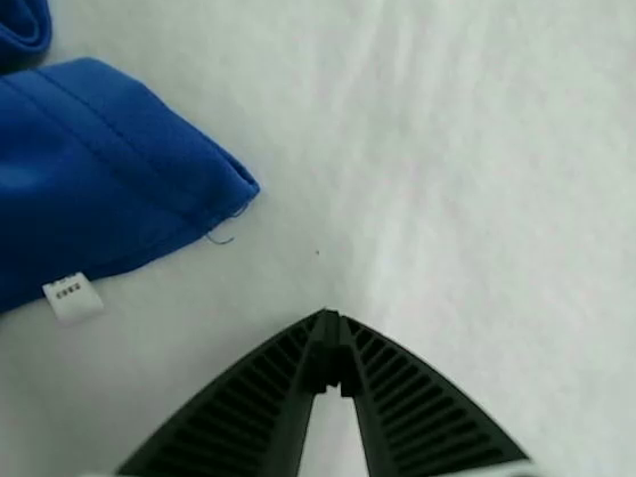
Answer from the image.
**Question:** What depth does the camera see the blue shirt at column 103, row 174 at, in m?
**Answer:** 0.108 m or so.

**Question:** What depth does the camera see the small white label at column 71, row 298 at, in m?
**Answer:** 0.141 m or so.

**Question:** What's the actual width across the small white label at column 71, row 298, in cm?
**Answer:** 1.4 cm or so.

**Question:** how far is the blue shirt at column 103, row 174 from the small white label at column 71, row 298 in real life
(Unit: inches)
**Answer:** My estimate is 2.0 in.

